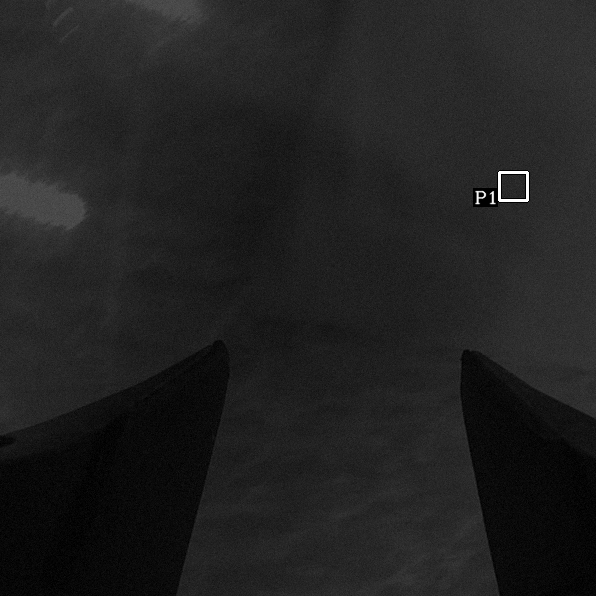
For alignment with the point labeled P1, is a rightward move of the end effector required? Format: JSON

{"value": true}

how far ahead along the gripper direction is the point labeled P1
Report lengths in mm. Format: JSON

{"value_mm": 75}

